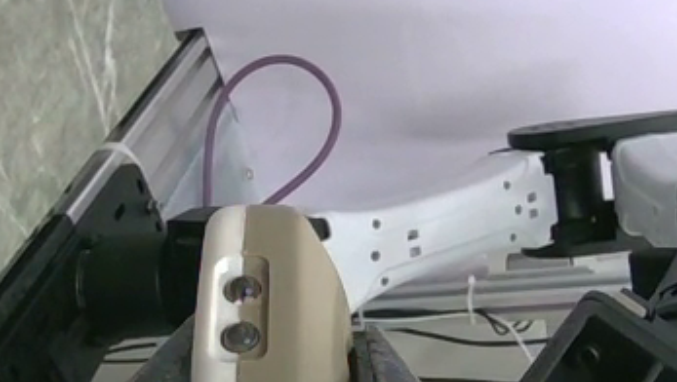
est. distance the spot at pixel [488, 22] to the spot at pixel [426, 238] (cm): 26
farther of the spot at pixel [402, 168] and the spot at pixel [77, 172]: spot at pixel [402, 168]
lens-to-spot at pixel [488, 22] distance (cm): 69
